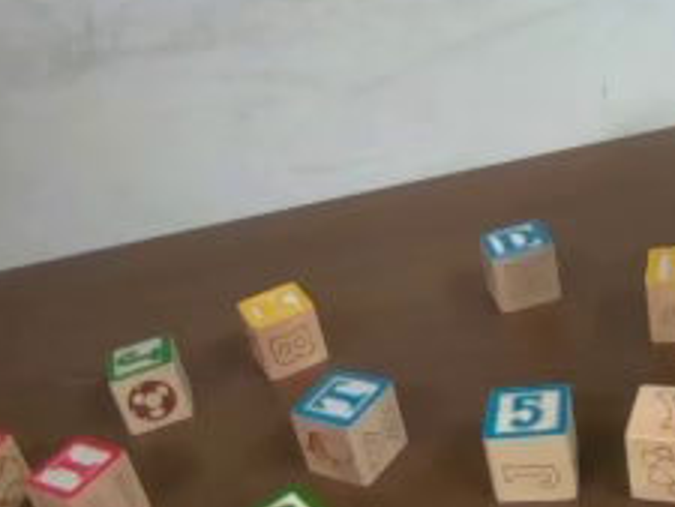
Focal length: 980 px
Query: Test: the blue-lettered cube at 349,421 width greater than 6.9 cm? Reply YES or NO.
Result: NO
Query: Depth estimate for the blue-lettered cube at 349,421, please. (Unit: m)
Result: 0.366 m
